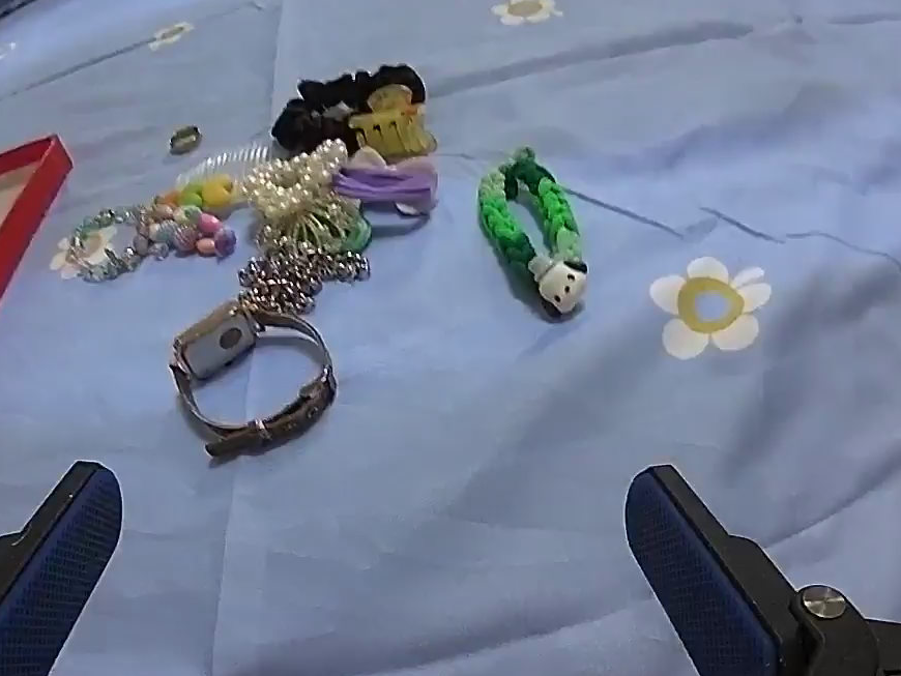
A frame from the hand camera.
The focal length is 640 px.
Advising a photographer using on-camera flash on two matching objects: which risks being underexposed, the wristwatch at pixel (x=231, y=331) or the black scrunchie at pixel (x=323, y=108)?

the black scrunchie

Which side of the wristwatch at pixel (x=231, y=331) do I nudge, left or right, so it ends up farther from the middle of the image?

right

